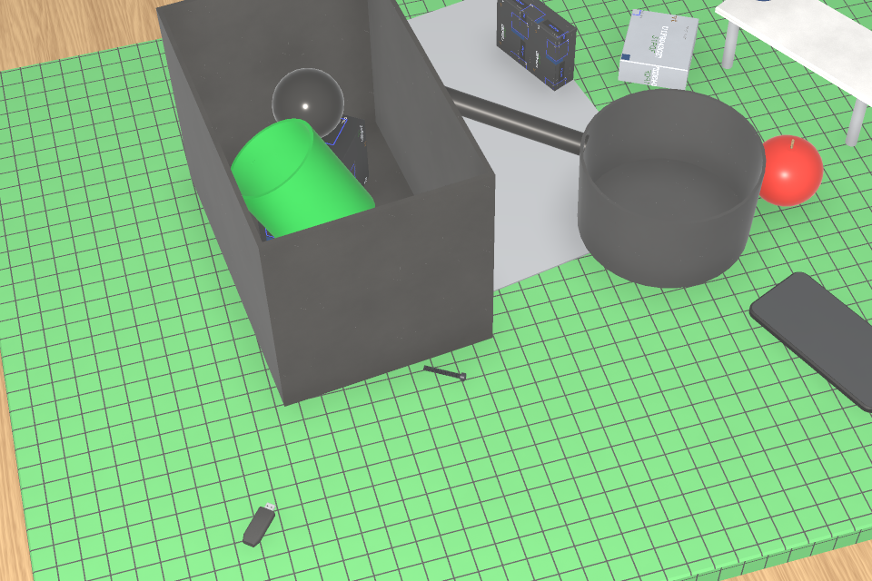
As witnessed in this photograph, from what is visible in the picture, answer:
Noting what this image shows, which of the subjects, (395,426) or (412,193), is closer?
(395,426)

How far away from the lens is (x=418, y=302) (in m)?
1.371

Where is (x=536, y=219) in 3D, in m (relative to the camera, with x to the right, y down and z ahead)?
(0.097, -0.069, 1.541)

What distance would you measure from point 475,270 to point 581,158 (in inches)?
6.77

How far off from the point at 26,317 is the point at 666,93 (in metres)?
0.637

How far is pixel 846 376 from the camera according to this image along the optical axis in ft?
4.634

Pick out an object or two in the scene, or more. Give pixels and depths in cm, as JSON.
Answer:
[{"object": "pot", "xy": [654, 178], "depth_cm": 156.6}, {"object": "bolt", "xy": [446, 372], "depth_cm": 142.6}]

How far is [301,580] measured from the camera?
1306 millimetres

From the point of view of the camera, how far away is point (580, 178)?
4.836 ft

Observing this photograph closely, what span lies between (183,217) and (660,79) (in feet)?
1.666

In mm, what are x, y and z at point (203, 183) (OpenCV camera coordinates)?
(-218, -100, 1491)

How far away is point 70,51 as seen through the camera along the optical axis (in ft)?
8.564

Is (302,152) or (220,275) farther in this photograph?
(220,275)

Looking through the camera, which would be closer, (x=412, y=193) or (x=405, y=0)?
(x=412, y=193)

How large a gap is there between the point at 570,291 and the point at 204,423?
1.179 ft

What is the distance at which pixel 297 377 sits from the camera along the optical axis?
138.5 cm

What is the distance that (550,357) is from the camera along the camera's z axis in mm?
1441

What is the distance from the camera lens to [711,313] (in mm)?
1469
